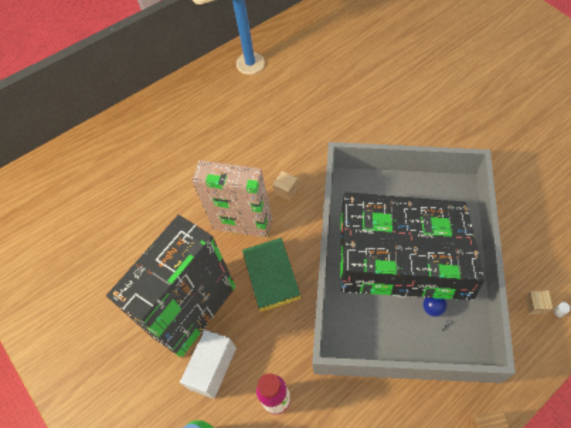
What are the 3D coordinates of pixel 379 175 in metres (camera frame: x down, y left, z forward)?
(-0.076, -0.183, 1.028)

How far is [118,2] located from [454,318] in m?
2.269

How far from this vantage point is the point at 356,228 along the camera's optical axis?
855 millimetres

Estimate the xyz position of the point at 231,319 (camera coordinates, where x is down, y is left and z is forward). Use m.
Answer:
(0.176, 0.087, 0.924)

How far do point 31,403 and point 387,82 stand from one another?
1.416m

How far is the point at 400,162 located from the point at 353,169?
9.4 cm

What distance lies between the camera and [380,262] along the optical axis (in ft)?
2.656

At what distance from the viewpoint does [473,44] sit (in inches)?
46.14

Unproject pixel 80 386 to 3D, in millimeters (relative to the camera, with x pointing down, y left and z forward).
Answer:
(268, 317, 897)

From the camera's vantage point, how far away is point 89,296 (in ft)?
3.166

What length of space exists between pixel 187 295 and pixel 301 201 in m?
0.310

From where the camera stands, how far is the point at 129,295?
734mm

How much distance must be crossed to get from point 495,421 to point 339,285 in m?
0.322

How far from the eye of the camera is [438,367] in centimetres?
78.4

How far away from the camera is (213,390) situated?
846mm

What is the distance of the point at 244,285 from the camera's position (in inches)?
37.41

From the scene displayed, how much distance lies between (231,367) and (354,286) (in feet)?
0.791

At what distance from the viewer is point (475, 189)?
0.997m
